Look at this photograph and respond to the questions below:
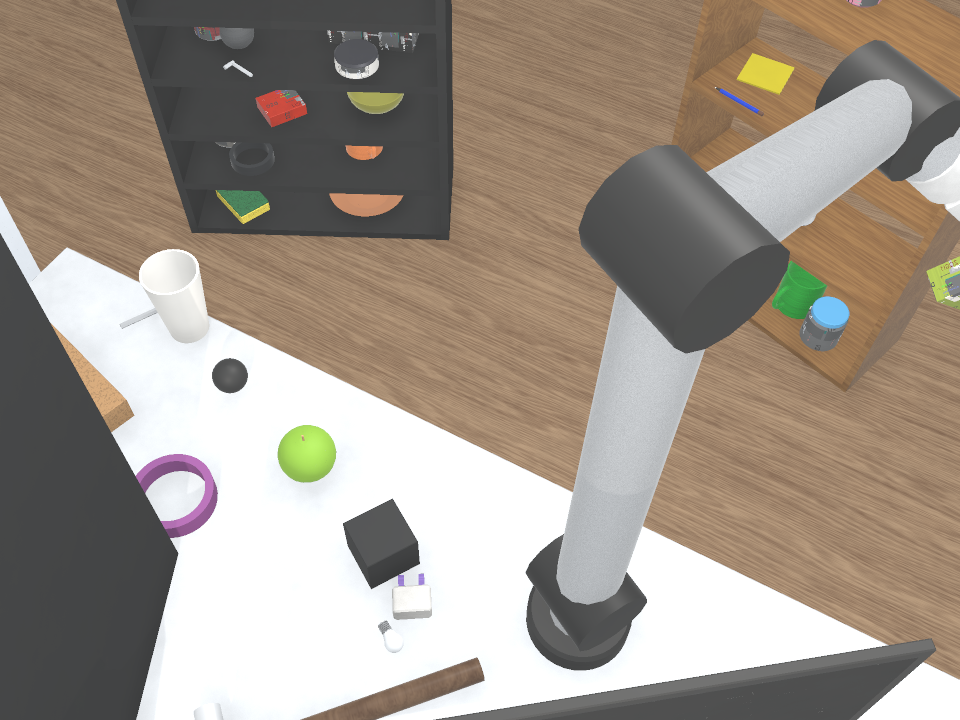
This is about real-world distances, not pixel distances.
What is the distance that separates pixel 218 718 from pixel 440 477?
0.355m

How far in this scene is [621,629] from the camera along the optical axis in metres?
1.033

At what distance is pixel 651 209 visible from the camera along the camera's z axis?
571 millimetres

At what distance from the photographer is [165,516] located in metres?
1.158

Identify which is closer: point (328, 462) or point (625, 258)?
point (625, 258)

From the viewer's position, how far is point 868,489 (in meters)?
1.967

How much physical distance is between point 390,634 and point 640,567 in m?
0.286

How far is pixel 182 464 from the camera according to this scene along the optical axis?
3.864 ft

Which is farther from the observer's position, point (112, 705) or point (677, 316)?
point (112, 705)

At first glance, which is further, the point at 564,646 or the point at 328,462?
the point at 328,462

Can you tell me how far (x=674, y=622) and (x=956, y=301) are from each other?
45.6 centimetres

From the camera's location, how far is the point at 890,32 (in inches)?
64.30

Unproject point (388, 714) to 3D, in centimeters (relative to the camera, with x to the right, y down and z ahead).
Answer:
(-9.2, 35.6, 102.2)

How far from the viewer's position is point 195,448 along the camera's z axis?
3.966ft

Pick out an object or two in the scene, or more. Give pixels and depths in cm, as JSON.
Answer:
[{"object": "bulb", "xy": [391, 637], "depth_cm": 106.1}, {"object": "cup", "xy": [180, 304], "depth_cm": 122.0}]

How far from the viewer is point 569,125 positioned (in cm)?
253.7

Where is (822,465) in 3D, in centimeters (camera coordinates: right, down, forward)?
(67.2, 20.7, 199.6)

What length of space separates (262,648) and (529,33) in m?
2.076
